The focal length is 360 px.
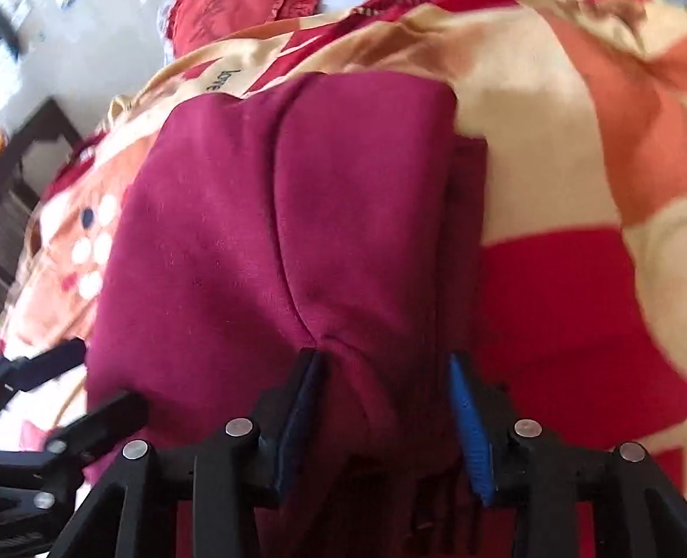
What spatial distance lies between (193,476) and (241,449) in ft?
0.044

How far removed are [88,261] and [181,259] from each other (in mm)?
262

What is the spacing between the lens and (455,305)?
12.7cm

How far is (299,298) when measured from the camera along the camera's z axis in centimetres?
12.3

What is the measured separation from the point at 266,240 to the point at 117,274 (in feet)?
0.305

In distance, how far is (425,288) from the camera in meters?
0.118

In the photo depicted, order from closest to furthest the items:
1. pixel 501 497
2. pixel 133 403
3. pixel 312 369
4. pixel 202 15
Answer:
1. pixel 501 497
2. pixel 312 369
3. pixel 133 403
4. pixel 202 15

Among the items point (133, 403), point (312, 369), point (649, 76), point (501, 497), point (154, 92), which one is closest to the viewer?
point (501, 497)

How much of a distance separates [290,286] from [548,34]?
24.6cm

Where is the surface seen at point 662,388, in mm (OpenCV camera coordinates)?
(121, 45, 94)

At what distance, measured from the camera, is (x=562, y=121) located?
0.530ft

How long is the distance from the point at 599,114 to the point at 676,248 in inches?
3.65

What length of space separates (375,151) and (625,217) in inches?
5.37

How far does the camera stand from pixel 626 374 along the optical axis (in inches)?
4.19

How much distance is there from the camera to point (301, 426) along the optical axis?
8.8 centimetres

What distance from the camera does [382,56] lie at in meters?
0.202

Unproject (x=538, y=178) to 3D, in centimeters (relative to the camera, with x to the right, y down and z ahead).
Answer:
(9.3, -4.9, 15.1)

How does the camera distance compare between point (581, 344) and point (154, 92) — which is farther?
point (154, 92)

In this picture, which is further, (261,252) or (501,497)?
(261,252)

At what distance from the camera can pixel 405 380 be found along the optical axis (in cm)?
11.1

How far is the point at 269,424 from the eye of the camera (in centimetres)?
8.2

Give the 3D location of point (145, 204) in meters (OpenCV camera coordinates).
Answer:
(-0.109, -0.039, 0.172)
